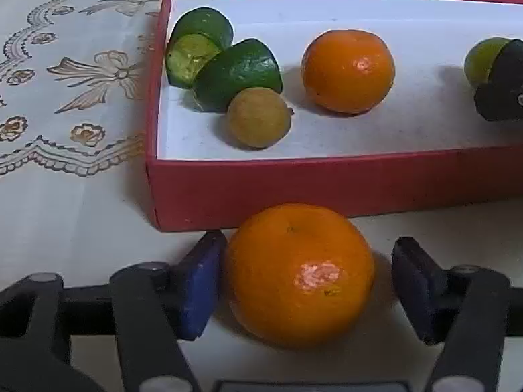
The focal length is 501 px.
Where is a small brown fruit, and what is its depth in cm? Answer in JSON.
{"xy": [258, 120], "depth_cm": 20.5}
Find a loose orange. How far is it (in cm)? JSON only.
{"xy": [301, 274], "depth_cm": 12.0}
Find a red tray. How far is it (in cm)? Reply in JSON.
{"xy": [394, 181], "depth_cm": 17.6}
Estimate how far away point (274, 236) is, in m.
0.13
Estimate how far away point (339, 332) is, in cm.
12.4
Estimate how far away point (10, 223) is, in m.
0.17
